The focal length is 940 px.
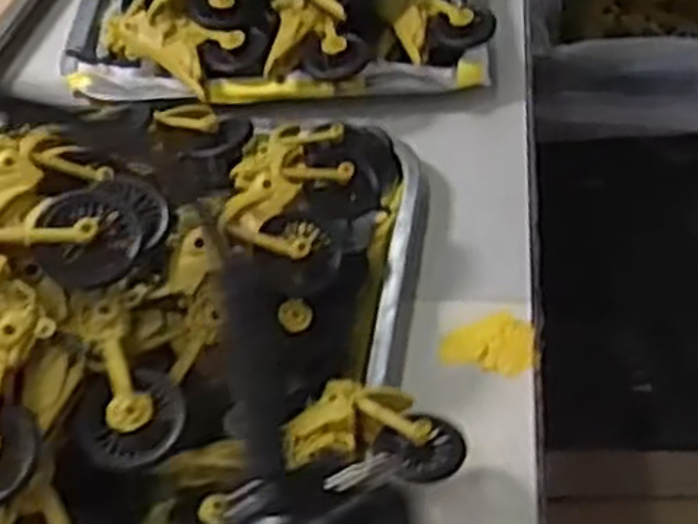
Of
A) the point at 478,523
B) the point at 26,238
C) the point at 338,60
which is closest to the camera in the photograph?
the point at 26,238

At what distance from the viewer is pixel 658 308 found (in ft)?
3.360

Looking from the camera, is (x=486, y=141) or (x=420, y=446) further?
(x=486, y=141)

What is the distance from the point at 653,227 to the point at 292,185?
0.611 meters

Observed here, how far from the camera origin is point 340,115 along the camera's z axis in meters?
0.585

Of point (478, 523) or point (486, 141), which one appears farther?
point (486, 141)

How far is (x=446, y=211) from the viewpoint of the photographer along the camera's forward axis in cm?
52.9

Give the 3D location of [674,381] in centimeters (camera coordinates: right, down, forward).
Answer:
(39.1, 14.5, 109.3)

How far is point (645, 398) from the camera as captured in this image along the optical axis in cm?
112.2

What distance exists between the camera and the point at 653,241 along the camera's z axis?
0.964 meters

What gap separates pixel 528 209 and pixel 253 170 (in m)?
0.161

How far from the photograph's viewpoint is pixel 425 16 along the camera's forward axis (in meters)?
0.566

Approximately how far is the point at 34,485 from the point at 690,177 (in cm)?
71.0

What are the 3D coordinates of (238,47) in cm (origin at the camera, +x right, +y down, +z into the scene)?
(-6.3, -12.6, 57.0)

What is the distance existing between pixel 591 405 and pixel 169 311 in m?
0.859

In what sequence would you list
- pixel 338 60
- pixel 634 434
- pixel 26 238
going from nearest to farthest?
pixel 26 238, pixel 338 60, pixel 634 434

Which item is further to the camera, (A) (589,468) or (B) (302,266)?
(A) (589,468)

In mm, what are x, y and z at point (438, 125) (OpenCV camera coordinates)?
(55, -83, 568)

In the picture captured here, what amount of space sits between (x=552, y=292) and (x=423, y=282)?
23.87 inches

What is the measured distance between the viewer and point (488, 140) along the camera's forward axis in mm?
558

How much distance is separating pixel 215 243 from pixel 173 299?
2.9 centimetres

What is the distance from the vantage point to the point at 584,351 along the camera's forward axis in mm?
1109

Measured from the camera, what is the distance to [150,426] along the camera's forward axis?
36.4cm
